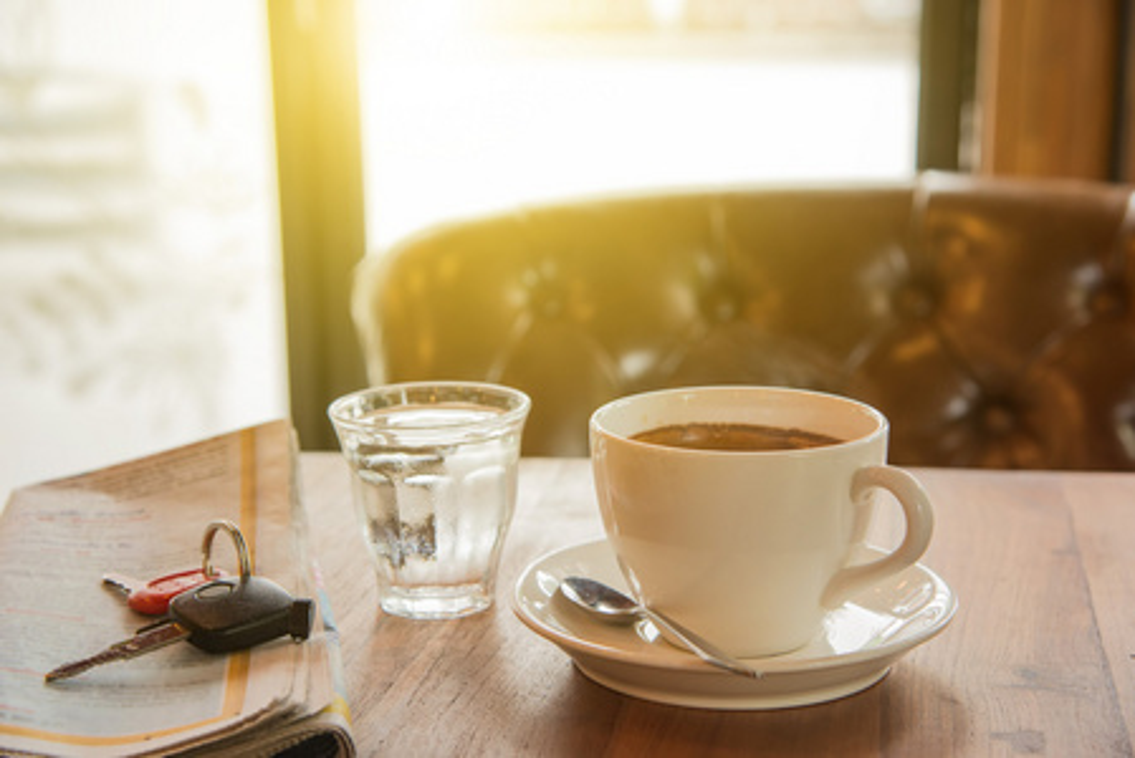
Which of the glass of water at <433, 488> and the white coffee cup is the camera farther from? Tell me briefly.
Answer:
Looks like the glass of water.
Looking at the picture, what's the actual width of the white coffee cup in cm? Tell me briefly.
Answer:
roughly 11.2 cm
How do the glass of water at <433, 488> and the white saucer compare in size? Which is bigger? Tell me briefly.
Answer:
It's the white saucer.
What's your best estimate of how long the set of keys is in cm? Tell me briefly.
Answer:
Estimated 9.4 cm.
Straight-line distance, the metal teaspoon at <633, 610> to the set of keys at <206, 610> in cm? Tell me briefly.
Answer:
approx 14.8 cm
